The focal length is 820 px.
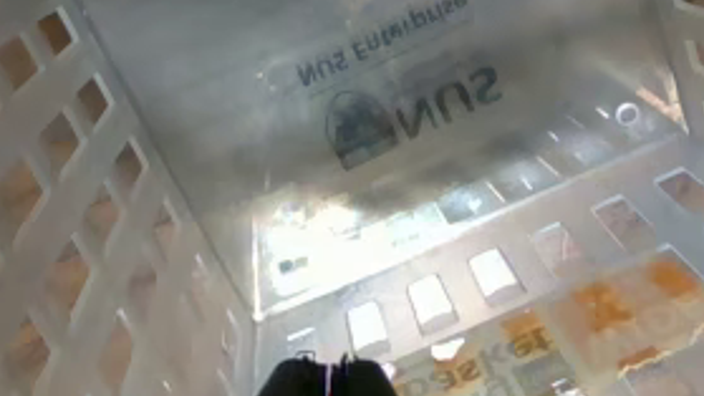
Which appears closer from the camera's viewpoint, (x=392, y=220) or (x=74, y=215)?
(x=74, y=215)

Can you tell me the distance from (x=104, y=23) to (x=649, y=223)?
111 millimetres

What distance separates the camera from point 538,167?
0.574 feet

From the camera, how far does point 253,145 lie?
0.544 ft

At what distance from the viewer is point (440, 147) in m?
0.171

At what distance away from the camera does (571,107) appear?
0.561 ft

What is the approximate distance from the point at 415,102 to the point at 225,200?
0.044 meters

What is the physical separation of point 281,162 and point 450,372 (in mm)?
53

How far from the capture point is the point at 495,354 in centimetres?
15.0

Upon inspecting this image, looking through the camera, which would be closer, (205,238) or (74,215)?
(74,215)

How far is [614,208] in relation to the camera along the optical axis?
168 millimetres

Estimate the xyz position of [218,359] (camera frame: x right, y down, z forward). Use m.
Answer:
(-0.025, 0.030, 0.157)

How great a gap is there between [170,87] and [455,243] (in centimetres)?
6.8

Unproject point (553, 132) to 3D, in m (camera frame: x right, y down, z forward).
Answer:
(0.042, -0.014, 0.172)

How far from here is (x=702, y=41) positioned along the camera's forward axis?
156 mm

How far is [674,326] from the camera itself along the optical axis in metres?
0.139

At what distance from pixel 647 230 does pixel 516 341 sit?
0.113ft

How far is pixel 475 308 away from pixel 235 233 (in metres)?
0.051

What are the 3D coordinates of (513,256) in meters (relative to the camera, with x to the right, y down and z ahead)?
(0.032, 0.011, 0.168)

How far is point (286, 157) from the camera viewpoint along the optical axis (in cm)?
16.8
